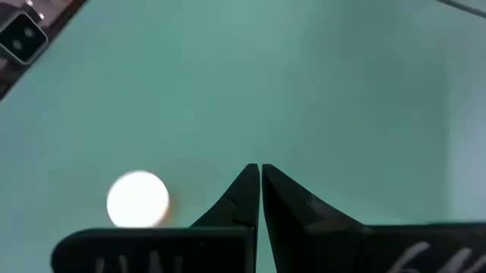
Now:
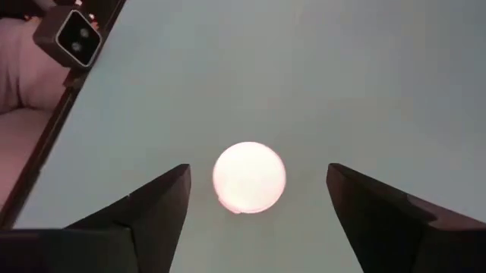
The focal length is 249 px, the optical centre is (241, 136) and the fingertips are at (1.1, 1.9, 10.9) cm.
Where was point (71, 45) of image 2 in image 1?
[12, 42]
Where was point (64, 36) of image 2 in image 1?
[5, 34]
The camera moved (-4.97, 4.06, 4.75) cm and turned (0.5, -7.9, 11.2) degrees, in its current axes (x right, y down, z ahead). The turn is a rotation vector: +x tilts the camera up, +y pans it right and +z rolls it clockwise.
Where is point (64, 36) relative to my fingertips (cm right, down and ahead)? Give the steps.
Same point in image 1: (5, 34)
Lens distortion: small
Without the rotation = (5, 34) rotated by (-0.5, 7.9, -11.2) degrees = (51, 87)
Parallax in y = 87 - 36 = 51 px
Pixels from centre = 87 - 136 = -49 px
Depth = (focal length × move down - pixels from centre × move ahead) / parallax = (249 × 4.06 - (-49) × 4.75) / 51 = (1010.94 - (-232.75)) / 51 = 1243.69 / 51 = 24.4 cm
Right of the camera ≈ -17.6 cm
Down from the camera ≈ -9.9 cm
Offset = (right, down, depth) - fingertips = (-17.6, -9.9, 24.4) - (1.1, 1.9, 10.9) = (-18.7, -11.8, 13.5) cm
Would the fingertips close on that exact spot? no
